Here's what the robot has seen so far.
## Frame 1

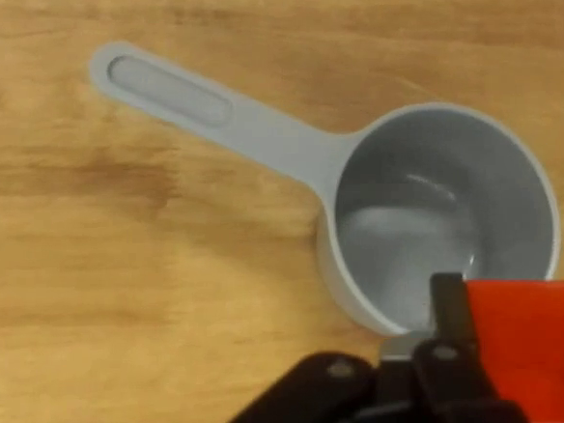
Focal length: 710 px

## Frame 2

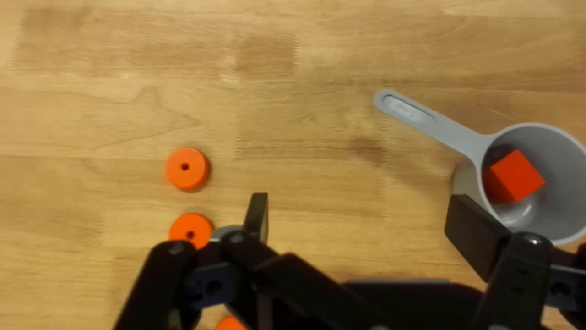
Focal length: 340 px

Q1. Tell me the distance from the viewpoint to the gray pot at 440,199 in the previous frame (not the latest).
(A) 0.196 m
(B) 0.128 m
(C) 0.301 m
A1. (C) 0.301 m

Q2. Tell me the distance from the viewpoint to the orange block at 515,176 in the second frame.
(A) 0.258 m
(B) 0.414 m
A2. (A) 0.258 m

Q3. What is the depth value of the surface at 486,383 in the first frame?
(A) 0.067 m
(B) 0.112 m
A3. (B) 0.112 m

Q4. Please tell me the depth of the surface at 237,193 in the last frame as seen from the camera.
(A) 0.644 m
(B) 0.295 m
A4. (B) 0.295 m

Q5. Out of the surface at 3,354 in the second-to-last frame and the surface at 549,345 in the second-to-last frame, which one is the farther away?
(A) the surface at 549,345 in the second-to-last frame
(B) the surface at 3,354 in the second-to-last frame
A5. (B) the surface at 3,354 in the second-to-last frame

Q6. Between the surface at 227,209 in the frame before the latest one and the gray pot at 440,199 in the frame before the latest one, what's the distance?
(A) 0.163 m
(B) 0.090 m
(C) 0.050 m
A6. (B) 0.090 m

